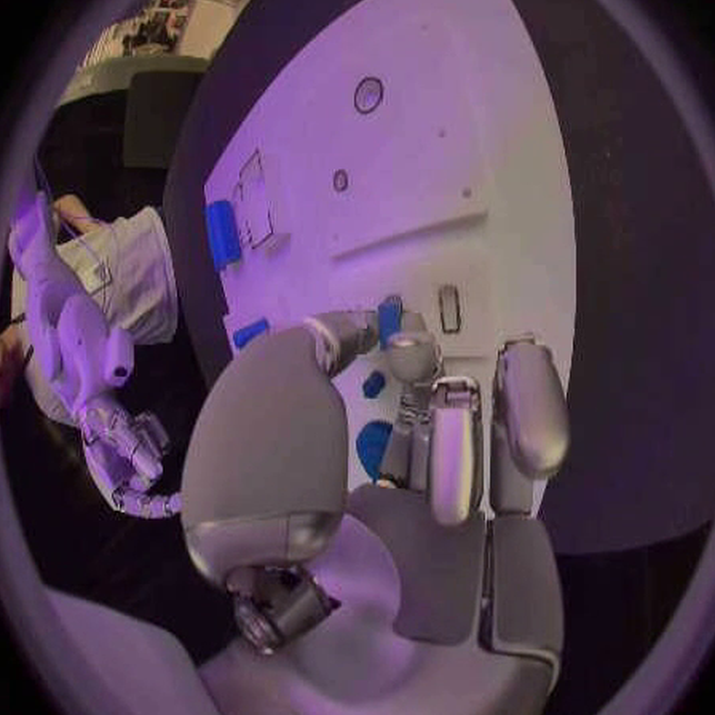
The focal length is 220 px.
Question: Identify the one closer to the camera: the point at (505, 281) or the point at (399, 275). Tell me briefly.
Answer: The point at (505, 281) sits closer.

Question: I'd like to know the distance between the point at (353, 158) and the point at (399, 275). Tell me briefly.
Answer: Just about 7.0 cm.

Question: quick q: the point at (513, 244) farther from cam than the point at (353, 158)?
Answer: No

